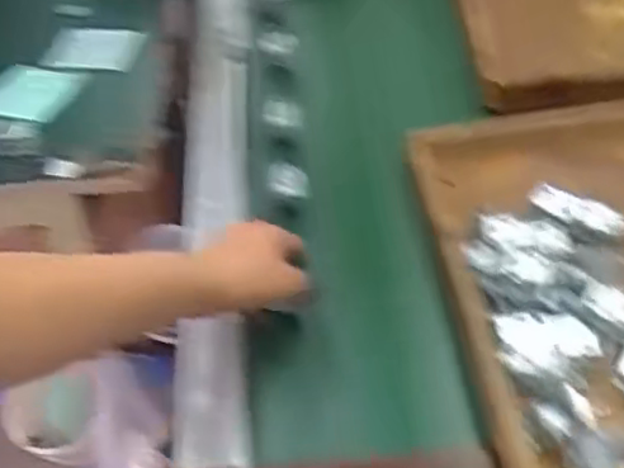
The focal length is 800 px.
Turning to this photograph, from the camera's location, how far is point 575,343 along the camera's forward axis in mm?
594

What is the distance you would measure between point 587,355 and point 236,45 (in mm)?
571

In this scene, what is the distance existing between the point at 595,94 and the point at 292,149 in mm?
308

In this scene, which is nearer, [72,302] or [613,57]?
[72,302]

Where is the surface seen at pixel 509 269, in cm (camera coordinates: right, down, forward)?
(15.3, 2.7, 62.1)

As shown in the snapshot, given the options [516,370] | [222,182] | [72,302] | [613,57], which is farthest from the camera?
[222,182]

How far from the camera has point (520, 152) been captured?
0.781 m

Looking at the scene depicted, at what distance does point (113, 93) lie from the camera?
87.4 centimetres

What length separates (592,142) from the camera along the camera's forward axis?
773 mm

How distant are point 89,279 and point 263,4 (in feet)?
2.274

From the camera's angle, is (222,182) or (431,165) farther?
(222,182)

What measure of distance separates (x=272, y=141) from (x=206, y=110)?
0.665 feet

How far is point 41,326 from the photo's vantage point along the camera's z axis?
454mm

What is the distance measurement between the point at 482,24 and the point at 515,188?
0.383m

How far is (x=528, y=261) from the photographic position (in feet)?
2.076

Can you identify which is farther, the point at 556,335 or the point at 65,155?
the point at 65,155

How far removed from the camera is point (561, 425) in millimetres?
543

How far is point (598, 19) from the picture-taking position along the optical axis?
2.875 feet

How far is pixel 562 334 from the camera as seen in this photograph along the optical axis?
0.606 m

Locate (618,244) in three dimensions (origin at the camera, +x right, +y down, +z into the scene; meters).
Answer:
(0.257, 0.008, 0.671)

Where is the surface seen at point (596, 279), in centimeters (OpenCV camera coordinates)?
(22.9, 3.7, 64.4)

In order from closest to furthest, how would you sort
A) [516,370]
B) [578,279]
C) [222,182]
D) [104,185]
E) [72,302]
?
[72,302] → [516,370] → [578,279] → [104,185] → [222,182]

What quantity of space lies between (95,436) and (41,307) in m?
0.626
